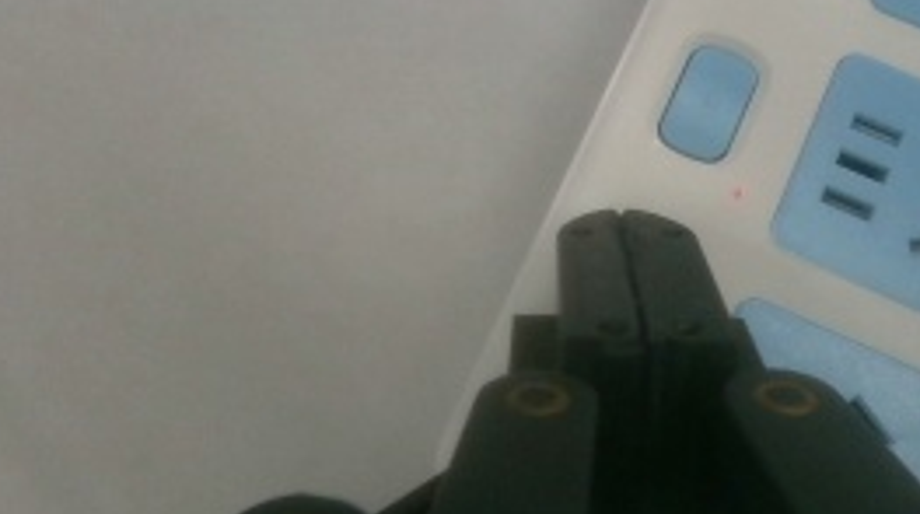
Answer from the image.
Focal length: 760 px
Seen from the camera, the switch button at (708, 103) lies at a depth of 11.8 cm.
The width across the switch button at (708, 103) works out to 1.1 cm.
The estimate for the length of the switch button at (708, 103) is 1.8 cm.
